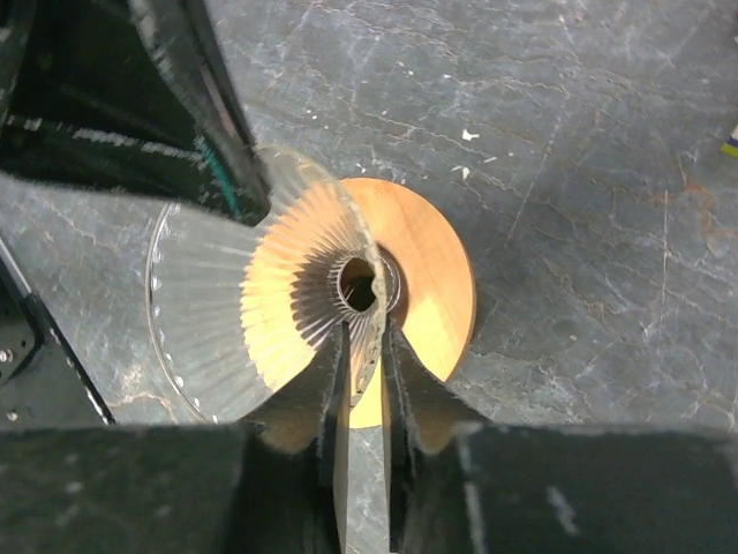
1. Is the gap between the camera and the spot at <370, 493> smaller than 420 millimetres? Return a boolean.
True
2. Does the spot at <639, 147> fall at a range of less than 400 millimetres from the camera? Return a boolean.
True
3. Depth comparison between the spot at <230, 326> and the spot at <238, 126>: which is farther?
The spot at <230, 326>.
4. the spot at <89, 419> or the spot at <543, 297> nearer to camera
The spot at <543, 297>.
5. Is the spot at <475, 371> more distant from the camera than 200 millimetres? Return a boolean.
True
